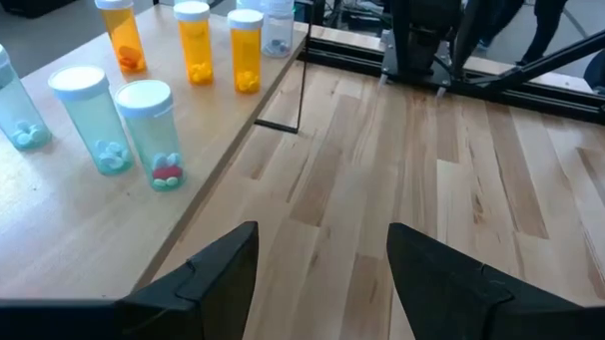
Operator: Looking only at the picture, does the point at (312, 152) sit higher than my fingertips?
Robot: Yes.
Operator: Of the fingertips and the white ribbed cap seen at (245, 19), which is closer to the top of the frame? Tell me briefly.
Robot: The white ribbed cap seen at (245, 19) is closer to the top edge than the fingertips.
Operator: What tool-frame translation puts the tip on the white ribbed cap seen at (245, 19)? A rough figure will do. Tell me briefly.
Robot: 5 cm left, 9 cm up and 17 cm forward in the gripper frame.
